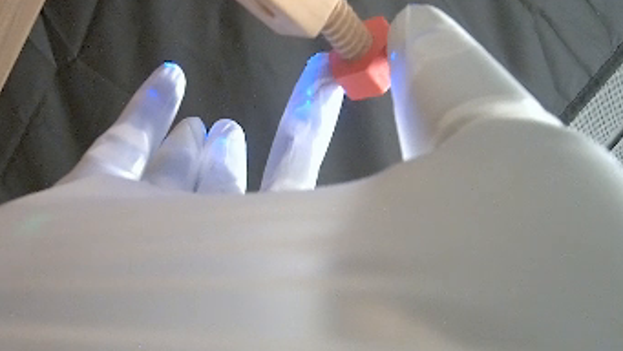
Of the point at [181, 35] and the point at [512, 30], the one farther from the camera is the point at [512, 30].
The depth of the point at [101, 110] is 0.530 metres.
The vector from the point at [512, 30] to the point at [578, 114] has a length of 0.225 metres.
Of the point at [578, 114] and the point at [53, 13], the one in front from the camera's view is the point at [53, 13].
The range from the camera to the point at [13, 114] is 0.490 metres.
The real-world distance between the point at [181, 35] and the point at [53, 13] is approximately 0.165 metres.
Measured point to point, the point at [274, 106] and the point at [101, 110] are 0.255 metres apart.
